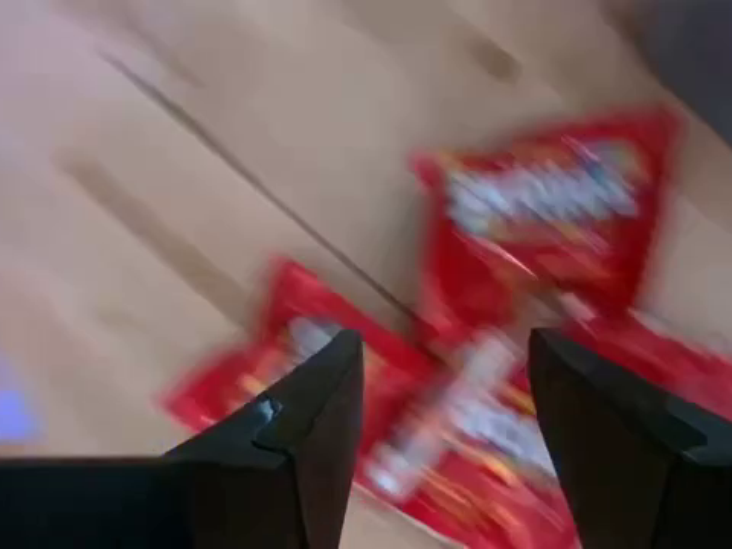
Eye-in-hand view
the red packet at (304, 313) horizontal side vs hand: Left
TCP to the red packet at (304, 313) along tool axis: 50 millimetres
